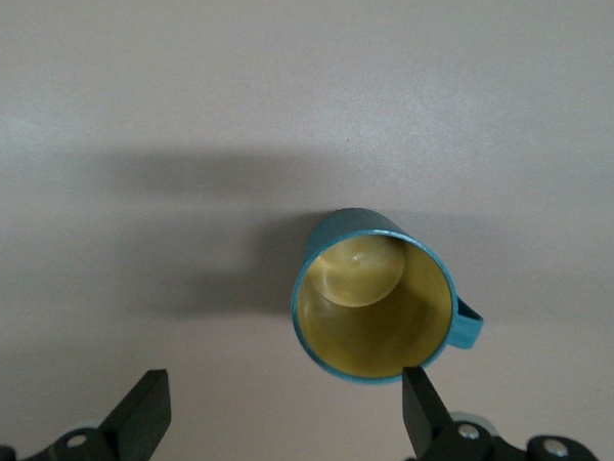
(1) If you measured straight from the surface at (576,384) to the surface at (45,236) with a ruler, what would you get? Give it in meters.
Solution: 0.419
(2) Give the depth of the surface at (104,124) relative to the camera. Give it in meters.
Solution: 0.275
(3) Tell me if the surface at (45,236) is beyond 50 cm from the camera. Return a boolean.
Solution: false
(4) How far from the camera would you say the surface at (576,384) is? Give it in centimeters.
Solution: 30.4
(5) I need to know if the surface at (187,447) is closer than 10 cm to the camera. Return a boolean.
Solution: false
